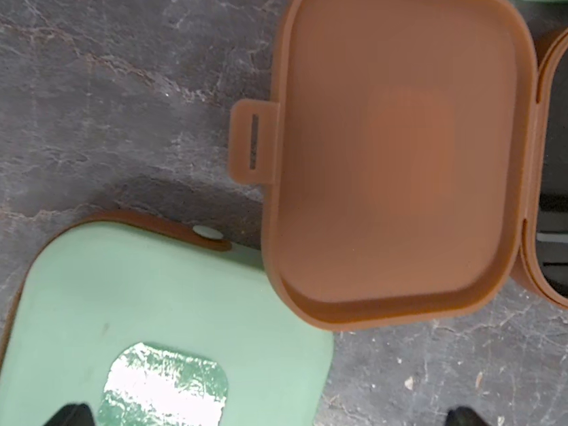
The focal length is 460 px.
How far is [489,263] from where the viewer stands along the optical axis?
0.565 ft

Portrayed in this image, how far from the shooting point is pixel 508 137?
0.552ft

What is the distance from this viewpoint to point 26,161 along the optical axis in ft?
0.54

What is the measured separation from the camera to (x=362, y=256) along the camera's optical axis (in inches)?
6.30

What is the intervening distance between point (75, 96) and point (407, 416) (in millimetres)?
182

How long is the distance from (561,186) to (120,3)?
0.597 feet

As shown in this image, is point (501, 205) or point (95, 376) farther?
point (501, 205)

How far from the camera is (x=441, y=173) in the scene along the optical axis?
0.16 metres

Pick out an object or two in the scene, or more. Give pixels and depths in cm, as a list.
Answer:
- closed mint case [171, 296]: 15.1 cm
- shiny green sticker [162, 408]: 15.6 cm

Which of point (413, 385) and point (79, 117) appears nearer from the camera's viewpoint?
point (79, 117)

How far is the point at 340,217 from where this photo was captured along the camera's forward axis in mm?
156

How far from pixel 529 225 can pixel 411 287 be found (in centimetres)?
5.1

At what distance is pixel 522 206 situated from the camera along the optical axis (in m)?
0.17

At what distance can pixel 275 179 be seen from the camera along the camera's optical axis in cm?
13.7

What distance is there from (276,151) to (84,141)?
78 mm

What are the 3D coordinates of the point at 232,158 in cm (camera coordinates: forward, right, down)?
(13.8, -1.6, -1.6)

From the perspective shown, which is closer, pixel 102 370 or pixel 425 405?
pixel 102 370

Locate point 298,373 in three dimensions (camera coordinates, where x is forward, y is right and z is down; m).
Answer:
(0.163, 0.005, 0.051)
